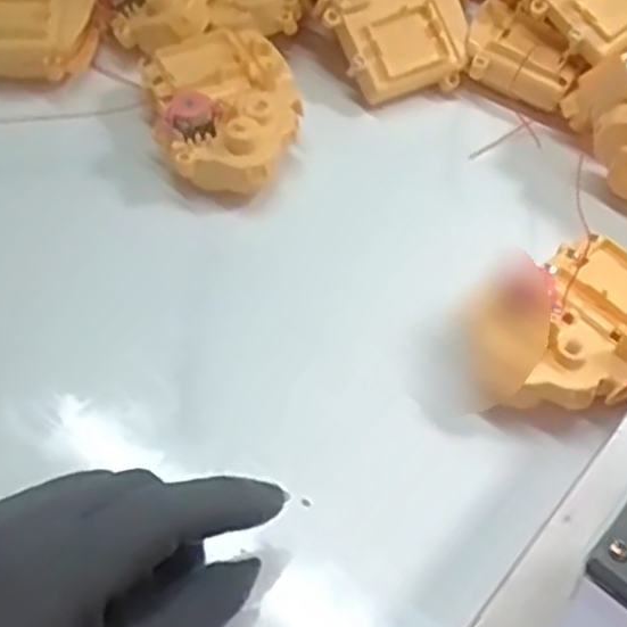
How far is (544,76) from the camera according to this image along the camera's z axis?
454 mm

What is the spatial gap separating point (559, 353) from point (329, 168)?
15.9 cm

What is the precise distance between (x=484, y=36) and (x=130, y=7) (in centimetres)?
19.1

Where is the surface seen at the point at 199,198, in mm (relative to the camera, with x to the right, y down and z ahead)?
(-54, -55, 420)

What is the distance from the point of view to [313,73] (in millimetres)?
494

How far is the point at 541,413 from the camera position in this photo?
0.356 metres

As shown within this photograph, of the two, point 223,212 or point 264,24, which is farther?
point 264,24

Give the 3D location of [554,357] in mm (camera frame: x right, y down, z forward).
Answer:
(99, 18, 348)

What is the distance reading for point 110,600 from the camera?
0.278 metres

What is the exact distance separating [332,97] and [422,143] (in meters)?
0.069

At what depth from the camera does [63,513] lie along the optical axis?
0.915 feet

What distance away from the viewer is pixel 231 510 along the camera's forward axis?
0.293 meters

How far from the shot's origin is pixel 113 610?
0.918ft

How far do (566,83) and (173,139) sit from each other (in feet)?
0.692

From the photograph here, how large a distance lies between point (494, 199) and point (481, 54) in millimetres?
87

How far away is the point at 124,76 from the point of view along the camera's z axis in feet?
1.556

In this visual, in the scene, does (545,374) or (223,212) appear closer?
(545,374)

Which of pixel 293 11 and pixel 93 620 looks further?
pixel 293 11

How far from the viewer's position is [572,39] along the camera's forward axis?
448 millimetres

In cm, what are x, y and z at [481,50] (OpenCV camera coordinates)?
(9.2, -14.4, 46.6)

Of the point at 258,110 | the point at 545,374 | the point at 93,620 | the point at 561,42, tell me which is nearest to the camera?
the point at 93,620

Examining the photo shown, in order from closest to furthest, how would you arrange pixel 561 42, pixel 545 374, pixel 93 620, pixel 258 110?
pixel 93 620
pixel 545 374
pixel 258 110
pixel 561 42
